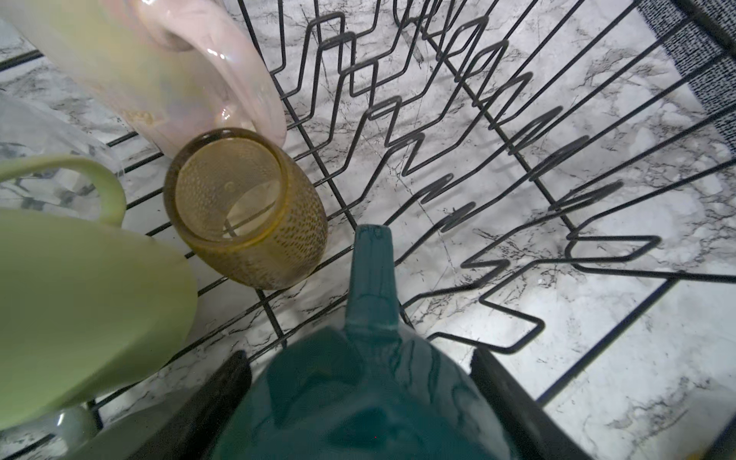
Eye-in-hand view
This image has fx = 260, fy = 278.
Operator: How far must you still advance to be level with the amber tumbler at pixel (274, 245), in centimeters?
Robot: 3.3 centimeters
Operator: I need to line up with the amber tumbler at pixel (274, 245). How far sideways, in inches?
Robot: 1.3 inches left
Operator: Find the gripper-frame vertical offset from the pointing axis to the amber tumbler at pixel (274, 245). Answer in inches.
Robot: 1.1 inches up
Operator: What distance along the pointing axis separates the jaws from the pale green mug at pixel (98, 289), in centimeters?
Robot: 1.9 centimeters
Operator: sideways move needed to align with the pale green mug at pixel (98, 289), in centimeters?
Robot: 10.2 centimeters left
